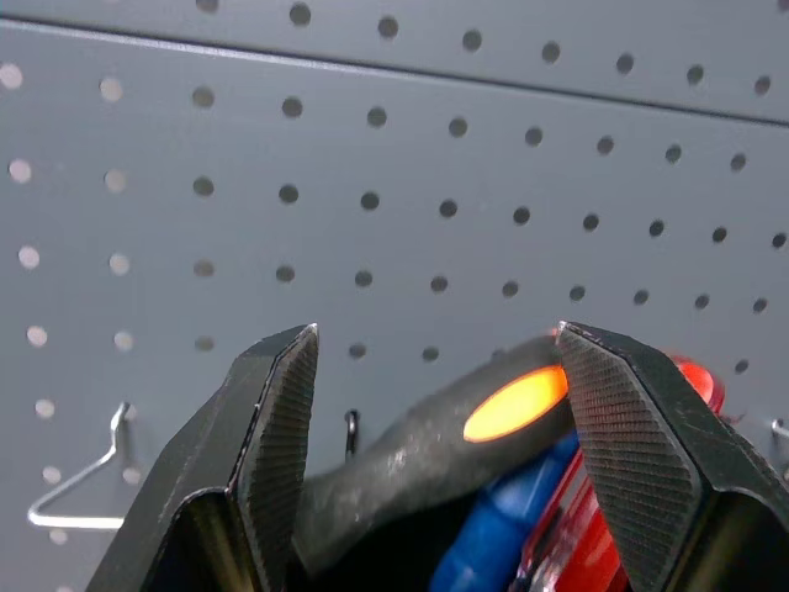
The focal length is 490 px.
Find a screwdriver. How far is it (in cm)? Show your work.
Location: (493, 412)
Edges: (407, 413), (452, 498)
Size in pixels = sqrt((452 - 407)^2 + (498 - 413)^2) = 96 px
Physical size: about 2.0 cm
Distance = focal length * physical size / size in pixels = 490 * 2.0 / 96 = 10.2 cm
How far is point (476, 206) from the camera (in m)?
0.173
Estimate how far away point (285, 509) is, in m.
0.076
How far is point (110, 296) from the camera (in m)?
0.165
